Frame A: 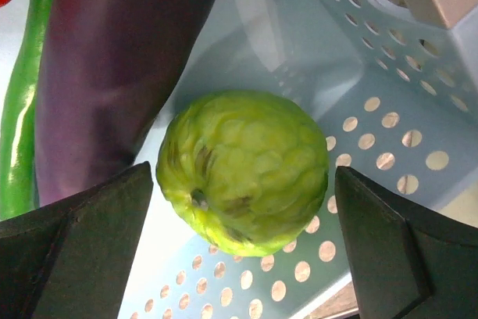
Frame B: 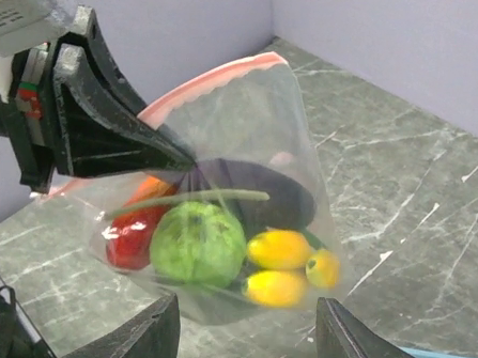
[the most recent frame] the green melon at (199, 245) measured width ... 7cm.
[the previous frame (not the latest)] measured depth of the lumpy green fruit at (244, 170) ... 11cm.
